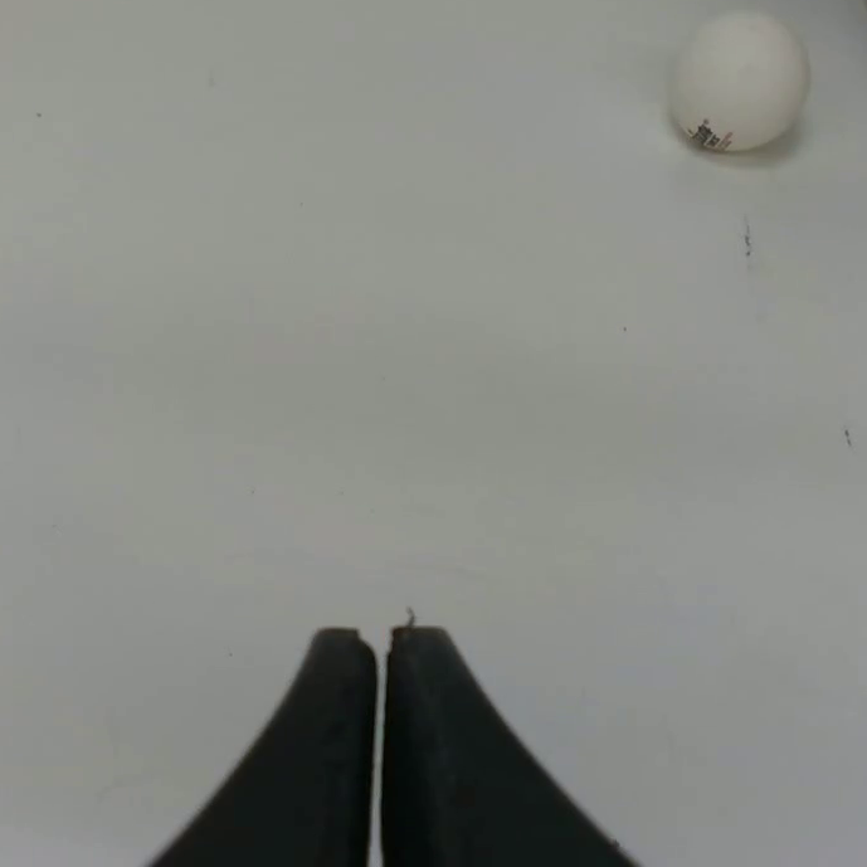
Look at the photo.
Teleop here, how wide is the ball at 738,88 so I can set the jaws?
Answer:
I'd put it at 1.5 in.
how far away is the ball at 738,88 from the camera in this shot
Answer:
Roughly 12.7 in from the viewpoint.
